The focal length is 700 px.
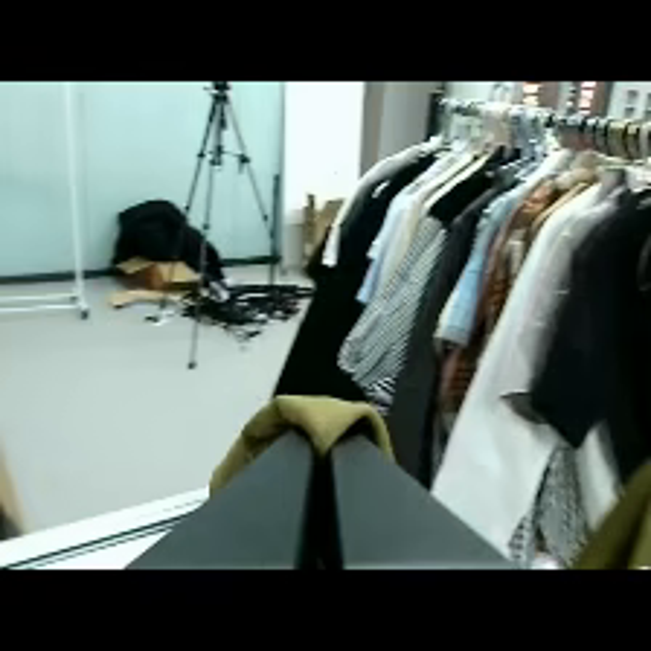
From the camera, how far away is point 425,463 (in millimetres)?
1236

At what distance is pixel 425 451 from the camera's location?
1228 mm

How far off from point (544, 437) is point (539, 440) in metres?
0.010

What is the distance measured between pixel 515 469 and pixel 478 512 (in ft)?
0.342

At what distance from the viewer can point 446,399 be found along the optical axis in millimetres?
1195

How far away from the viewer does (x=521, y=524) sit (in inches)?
45.62

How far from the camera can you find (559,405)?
103.2cm

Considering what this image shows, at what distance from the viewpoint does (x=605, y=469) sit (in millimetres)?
1099

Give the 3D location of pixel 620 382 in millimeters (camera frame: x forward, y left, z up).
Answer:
(1030, -467, -70)

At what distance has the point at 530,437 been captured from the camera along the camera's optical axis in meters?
1.124

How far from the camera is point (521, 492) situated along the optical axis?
1145 millimetres

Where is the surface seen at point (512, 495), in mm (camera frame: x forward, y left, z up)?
(1151, -345, -266)

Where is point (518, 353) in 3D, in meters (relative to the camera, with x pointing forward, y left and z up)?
(1.074, -0.330, -0.028)

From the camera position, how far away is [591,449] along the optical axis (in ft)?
3.613
